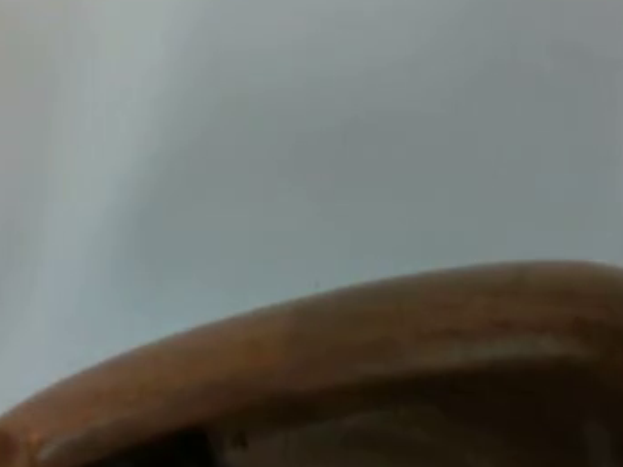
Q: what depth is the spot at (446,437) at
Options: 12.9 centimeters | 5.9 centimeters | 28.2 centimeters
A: 12.9 centimeters
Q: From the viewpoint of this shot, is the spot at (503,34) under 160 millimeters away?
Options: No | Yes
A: No
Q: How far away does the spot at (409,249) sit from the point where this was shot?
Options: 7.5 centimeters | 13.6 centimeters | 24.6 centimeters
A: 24.6 centimeters
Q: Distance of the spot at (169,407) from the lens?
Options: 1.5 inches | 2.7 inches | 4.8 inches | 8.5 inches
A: 4.8 inches
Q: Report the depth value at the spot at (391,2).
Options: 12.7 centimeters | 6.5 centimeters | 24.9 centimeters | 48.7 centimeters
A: 24.9 centimeters
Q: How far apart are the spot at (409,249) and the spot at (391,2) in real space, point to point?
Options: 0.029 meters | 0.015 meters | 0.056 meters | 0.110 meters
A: 0.056 meters
